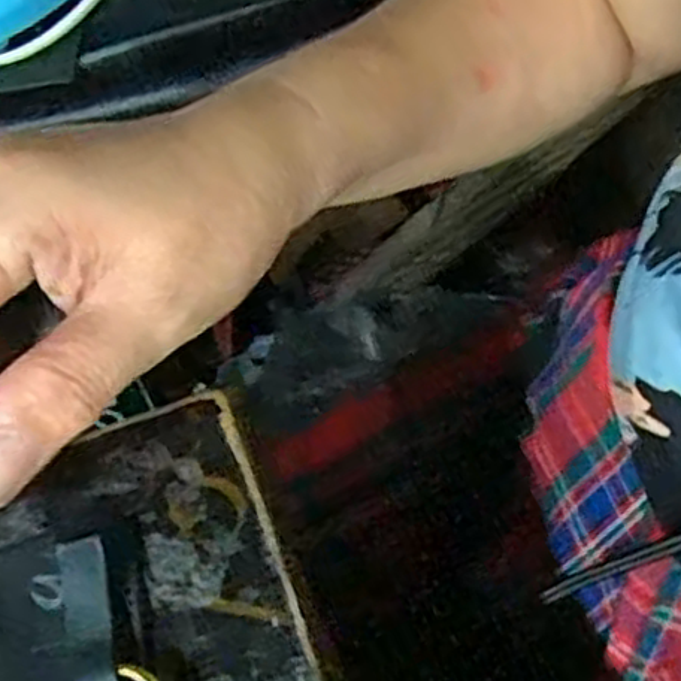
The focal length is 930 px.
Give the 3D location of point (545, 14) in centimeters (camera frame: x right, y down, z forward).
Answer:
(7.4, -11.9, 32.1)

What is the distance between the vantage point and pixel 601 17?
1.092 ft

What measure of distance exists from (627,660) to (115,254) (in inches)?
8.40

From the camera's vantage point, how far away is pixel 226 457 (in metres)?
0.25

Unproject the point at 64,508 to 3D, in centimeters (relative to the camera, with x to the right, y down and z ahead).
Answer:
(-6.6, 4.0, 24.2)

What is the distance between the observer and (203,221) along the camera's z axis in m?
0.22

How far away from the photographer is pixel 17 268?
20.4 cm

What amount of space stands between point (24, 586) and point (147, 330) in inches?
2.44

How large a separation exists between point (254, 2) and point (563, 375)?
0.27m

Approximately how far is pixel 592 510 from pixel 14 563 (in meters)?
0.19

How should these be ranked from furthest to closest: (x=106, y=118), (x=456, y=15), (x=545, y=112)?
(x=106, y=118), (x=545, y=112), (x=456, y=15)

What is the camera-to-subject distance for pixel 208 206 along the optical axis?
221mm

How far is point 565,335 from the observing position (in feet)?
1.25

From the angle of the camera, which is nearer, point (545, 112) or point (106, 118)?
point (545, 112)

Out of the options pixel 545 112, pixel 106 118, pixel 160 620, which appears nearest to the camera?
pixel 160 620

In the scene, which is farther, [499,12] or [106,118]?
[106,118]

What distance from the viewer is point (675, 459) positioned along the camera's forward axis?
0.916 ft

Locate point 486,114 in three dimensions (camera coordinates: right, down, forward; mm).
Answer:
(51, -79, 314)

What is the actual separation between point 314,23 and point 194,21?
0.07 m

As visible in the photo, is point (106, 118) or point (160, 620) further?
point (106, 118)

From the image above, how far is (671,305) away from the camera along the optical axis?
0.30 metres

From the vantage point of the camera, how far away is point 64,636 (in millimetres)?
219

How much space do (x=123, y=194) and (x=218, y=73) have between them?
0.32 meters
